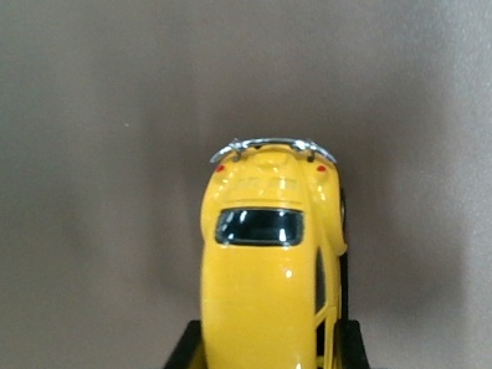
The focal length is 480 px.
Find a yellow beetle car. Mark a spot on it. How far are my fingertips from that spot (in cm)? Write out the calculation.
Where the fingertips would meet: at (273, 346), depth ≈ 16.4 cm
Yellow beetle car: at (272, 201), depth ≈ 13.3 cm
Ahead = object depth - fingertip depth = 13.3 - 16.4 = -3.1 cm
Right of the fingertips ≈ 0.2 cm
Down from the fingertips ≈ -5.2 cm
Straight-line distance = √(ahead² + right² + down²) = √((-3.1)² + 0.2² + (-5.2)²) = 6.1 cm
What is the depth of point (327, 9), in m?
0.15
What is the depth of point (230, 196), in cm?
13.7
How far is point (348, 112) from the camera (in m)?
0.16
